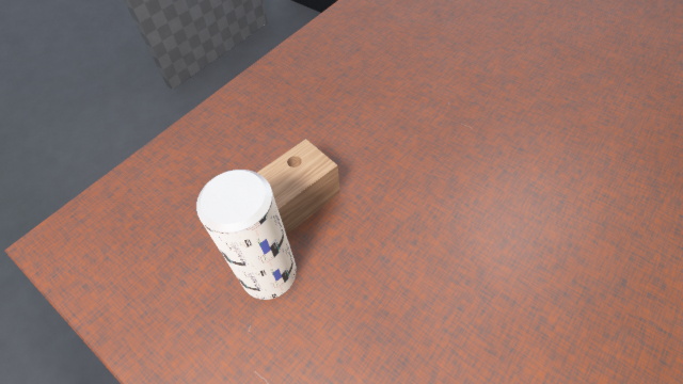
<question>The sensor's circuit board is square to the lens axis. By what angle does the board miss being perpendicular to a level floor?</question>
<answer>55 degrees.</answer>
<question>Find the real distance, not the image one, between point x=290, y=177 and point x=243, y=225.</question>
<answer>0.131 metres.</answer>
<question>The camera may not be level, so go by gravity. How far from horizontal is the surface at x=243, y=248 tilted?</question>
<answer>90 degrees.</answer>
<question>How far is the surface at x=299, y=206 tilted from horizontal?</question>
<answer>90 degrees.</answer>
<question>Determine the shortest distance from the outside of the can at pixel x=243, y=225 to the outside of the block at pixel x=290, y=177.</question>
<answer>0.016 metres.</answer>
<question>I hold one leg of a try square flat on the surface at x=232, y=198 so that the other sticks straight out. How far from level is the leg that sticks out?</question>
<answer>90 degrees.</answer>
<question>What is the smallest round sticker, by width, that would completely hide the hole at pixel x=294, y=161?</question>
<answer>0.015 metres.</answer>
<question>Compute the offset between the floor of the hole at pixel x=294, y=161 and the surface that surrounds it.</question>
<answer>0.012 metres.</answer>
